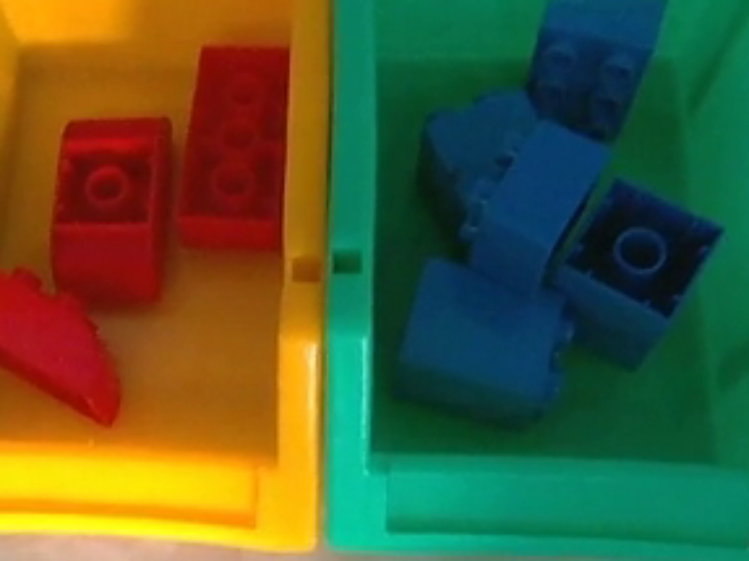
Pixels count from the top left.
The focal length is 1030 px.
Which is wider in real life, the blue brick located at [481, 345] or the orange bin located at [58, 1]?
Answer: orange bin
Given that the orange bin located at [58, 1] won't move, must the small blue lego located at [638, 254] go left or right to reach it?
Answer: left
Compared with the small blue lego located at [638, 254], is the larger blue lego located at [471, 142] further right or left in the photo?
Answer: left
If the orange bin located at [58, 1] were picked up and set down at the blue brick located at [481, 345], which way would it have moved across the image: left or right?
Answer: right
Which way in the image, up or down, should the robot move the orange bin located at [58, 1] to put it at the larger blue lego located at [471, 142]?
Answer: down
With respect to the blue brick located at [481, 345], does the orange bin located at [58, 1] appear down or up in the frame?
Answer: up
